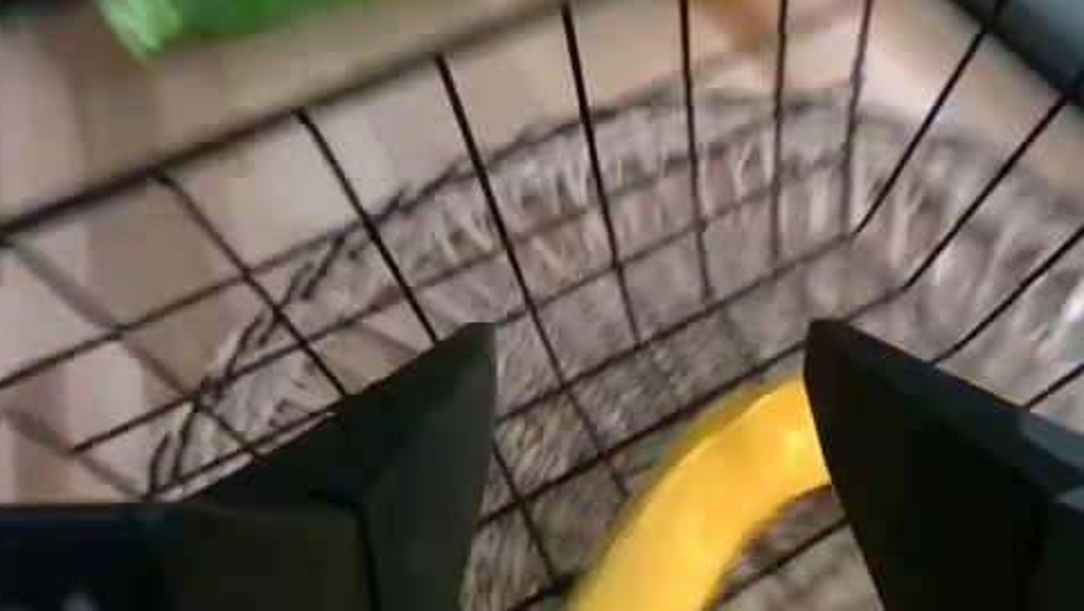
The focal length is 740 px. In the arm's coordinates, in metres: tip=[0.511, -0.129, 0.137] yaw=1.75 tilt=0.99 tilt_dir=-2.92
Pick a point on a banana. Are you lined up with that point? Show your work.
Banana: pixel (704, 492)
Going straight down, the gripper lands at: (661, 495)
Offset right in the picture ≈ 0.010 m
Offset up in the picture ≈ 0.001 m
Picture right, in the arm's axes = (cos(yaw), sin(yaw)) = (cos(1.75), sin(1.75)) = (-0.178, 0.984)
Picture up, in the arm's axes = (-sin(yaw), cos(yaw)) = (-0.984, -0.178)
Move = offset right × picture right + offset up × picture up = 0.010 × (-0.178, 0.984) + 0.001 × (-0.984, -0.178) = (-0.003, 0.010) m
New position = tip + move = (0.511, -0.129) + (-0.003, 0.010) = (0.508, -0.119) m
Distance to move = √((-0.003)² + 0.010²) = 0.010 m
Lined up (within 0.02 m)? 0.010 < 0.02, so yes
